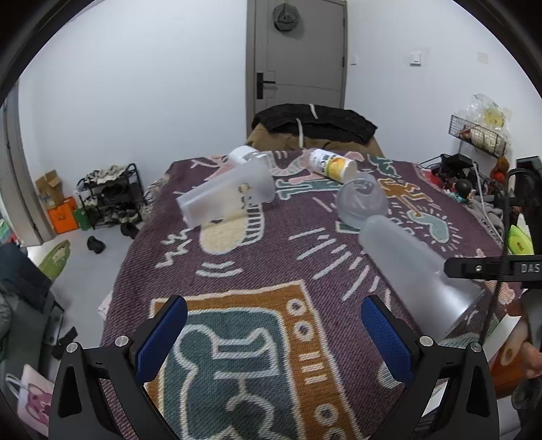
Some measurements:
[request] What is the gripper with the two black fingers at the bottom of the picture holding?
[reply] Nothing, its fingers are open
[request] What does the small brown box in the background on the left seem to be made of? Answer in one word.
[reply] Cardboard
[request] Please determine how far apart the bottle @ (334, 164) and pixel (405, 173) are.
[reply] Roughly 32.3 cm.
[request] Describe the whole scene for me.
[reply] A table covered with a dark reddish patterned cloth stands in a room with white walls and a grey door. Several whitish containers lie or stand on the cloth, and a dark bundle sits at the far end. Black robot parts reach in from the bottom and right, and there is clutter on both sides of the table.
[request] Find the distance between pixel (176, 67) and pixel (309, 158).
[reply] Roughly 151.4 cm.
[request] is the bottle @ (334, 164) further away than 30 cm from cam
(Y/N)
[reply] Y.
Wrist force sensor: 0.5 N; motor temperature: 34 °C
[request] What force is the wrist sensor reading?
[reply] 0.5 N
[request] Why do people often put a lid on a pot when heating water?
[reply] A lid keeps the heat in, so the water boils sooner.
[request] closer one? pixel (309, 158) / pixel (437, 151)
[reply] Pixel (309, 158).
